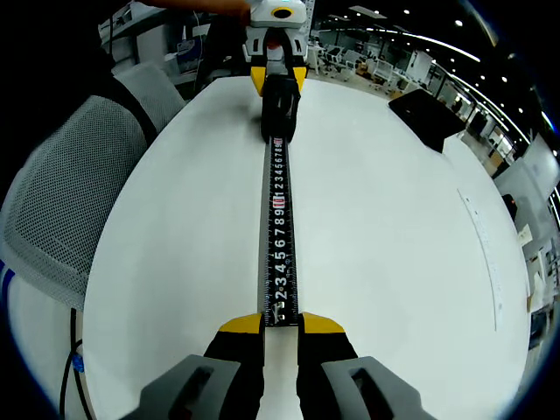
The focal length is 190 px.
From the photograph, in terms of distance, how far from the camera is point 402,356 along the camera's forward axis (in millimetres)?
110

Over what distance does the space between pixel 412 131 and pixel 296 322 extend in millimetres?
483

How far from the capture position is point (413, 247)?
0.168 m

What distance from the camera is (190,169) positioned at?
19.2 cm

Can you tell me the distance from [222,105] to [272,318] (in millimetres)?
361

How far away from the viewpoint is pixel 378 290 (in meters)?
0.142

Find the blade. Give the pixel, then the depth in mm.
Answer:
[278,219], 153 mm

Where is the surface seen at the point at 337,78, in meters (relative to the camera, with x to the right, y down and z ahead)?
(1.125, -2.939, 2.816)

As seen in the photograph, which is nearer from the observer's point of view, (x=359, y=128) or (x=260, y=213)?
(x=260, y=213)

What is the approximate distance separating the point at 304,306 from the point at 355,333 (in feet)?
0.165

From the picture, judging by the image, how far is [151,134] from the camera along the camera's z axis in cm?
21.8

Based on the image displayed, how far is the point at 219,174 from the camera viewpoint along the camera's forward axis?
0.624 ft

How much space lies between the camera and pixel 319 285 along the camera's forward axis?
142mm

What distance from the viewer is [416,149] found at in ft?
0.934

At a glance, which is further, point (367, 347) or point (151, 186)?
point (151, 186)

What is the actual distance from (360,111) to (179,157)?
36.9 centimetres

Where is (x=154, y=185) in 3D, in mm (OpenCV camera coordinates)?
(-148, -42, 176)

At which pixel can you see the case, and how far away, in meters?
(279,105), 0.193 meters

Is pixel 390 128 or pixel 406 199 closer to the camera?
pixel 406 199
